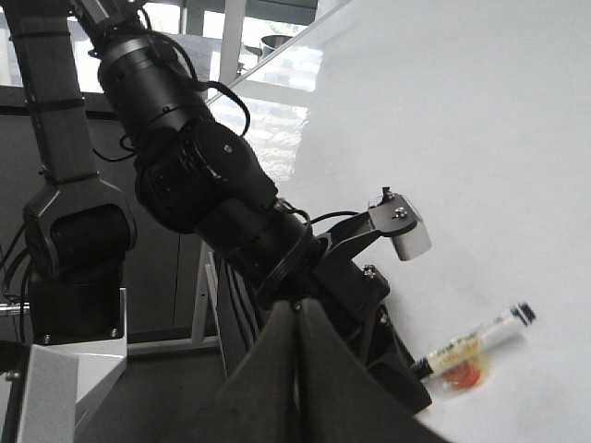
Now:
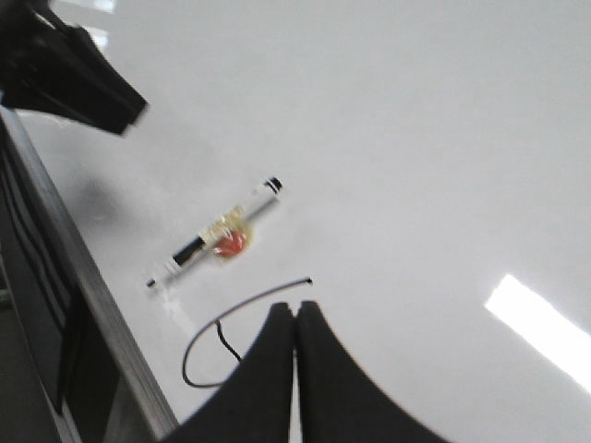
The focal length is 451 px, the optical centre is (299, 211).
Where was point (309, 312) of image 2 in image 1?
on the gripper
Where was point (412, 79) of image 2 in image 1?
out of view
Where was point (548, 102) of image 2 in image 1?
out of view
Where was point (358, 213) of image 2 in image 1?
out of view
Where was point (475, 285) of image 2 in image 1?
out of view
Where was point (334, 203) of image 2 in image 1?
out of view
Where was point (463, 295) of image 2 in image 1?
out of view
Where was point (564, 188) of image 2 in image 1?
out of view
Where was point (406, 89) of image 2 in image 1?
out of view
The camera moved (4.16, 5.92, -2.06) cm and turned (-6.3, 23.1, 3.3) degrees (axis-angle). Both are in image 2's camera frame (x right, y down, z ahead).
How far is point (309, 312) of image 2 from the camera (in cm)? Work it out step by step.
In image 1: it moves with the camera, so can't triangulate
Depth ~ 10.2 cm
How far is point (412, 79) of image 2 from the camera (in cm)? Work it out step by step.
In image 1: out of view, so can't triangulate
Depth ~ 41.7 cm
